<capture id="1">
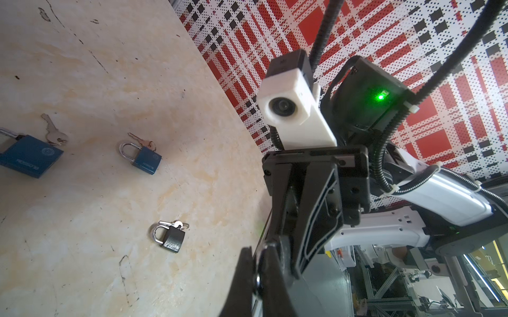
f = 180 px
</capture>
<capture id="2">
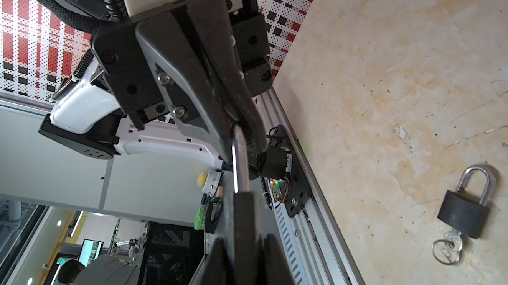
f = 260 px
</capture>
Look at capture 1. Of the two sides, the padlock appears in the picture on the left.
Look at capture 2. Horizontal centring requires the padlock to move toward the left.
